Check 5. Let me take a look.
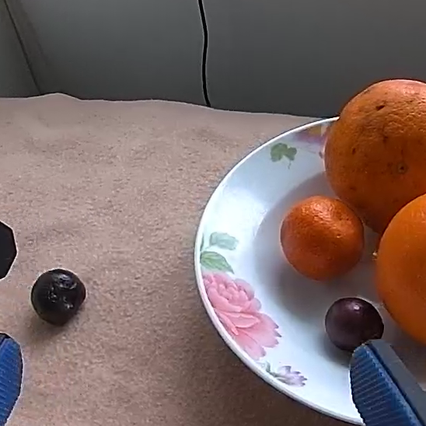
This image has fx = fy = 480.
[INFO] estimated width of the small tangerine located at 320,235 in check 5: 1.5 inches
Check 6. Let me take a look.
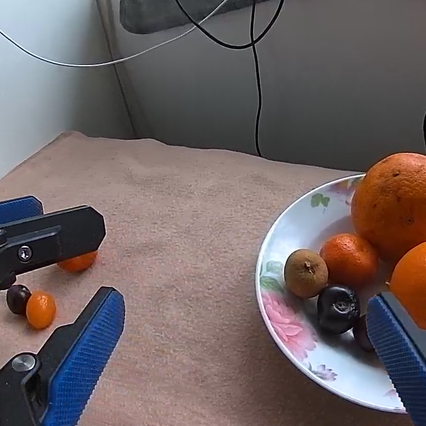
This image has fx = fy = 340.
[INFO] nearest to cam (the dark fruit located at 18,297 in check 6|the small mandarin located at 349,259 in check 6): The small mandarin
